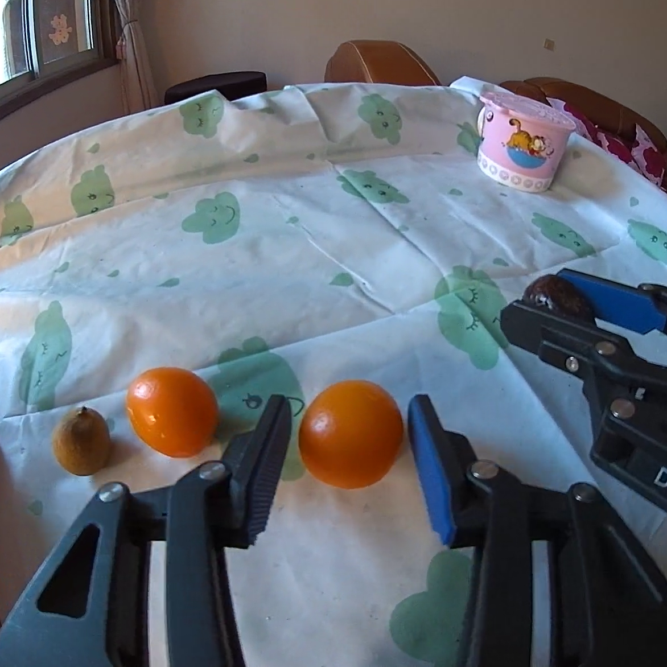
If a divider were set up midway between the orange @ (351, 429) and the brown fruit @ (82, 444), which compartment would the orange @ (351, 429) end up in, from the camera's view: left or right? Right.
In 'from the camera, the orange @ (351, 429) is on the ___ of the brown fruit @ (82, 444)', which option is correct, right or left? Right.
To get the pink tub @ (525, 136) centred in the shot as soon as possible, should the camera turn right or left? Right.
